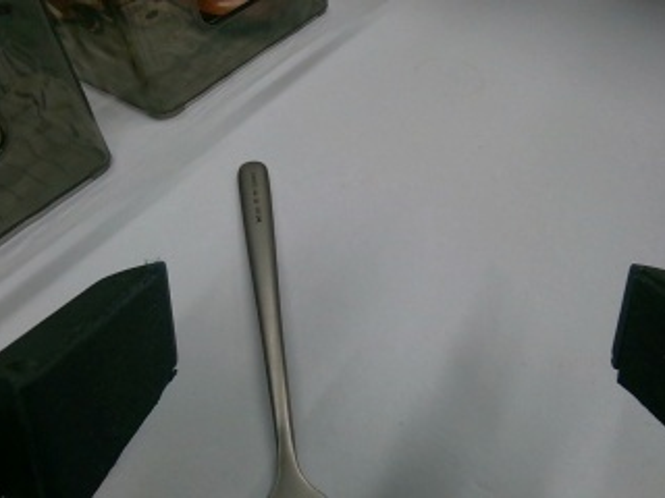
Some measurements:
Of the surface at [275, 59] and the surface at [283, 237], nearest the camera position is the surface at [283, 237].
Of the two, the surface at [441, 239] and the surface at [113, 345], the one nearest the camera is the surface at [113, 345].
Along the camera's viewing axis, the surface at [589, 272] is 173 mm out.
Of the surface at [607, 73] and the surface at [213, 370], the one sitting further away is the surface at [607, 73].
The estimated distance from the surface at [113, 345] to the surface at [607, 73] is 304 mm.
The vector from the surface at [589, 272] to the surface at [441, 239] has a length of 59 mm.
